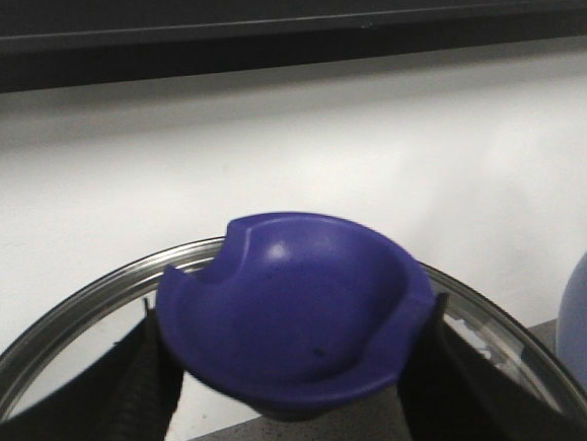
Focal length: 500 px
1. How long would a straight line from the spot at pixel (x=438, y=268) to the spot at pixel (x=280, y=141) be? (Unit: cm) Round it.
About 20cm apart.
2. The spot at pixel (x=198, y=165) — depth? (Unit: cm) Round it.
32cm from the camera.
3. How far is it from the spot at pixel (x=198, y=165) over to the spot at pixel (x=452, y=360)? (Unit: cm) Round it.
Straight line: 24cm.
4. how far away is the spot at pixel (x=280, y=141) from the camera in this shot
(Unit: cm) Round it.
The spot at pixel (x=280, y=141) sits about 33cm away.
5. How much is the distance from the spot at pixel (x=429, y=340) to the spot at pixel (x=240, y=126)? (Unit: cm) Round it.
approx 23cm
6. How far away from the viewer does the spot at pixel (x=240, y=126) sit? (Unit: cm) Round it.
Somewhere near 32cm.
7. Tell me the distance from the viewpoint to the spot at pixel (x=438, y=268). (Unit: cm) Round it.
Roughly 44cm.
